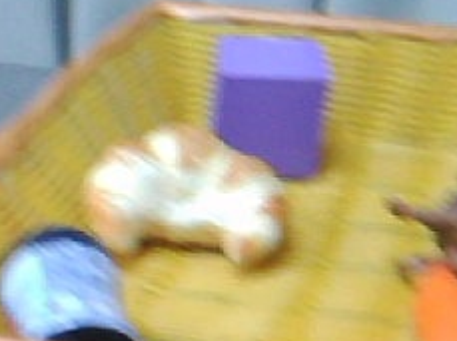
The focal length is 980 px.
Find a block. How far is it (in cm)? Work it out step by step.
Pixel: (274, 78)
Opposite edges: (214, 101), (324, 109)
Span in the image = sqrt((324 - 214)**2 + (109 - 101)**2) = 110 px
Real span ~ 5.8 cm
Depth = focal length * real span / span in the image = 980 * 5.8 / 110 = 51.7 cm
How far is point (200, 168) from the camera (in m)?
0.468
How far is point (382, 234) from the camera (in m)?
0.499
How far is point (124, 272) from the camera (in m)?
0.459
